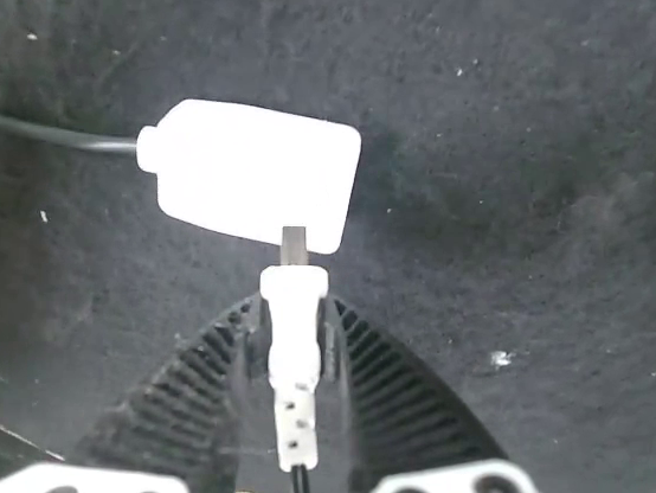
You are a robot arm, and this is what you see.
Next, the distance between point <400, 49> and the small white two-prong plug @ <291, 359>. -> 3.0 inches.
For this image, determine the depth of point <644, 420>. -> 8.0 inches.
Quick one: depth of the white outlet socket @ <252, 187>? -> 5.2 inches.
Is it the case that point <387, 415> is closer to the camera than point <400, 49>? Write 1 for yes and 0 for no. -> 1
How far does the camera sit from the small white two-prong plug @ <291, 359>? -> 4.8 inches.
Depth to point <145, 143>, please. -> 5.3 inches.
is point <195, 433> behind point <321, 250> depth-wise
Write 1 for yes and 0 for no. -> 0
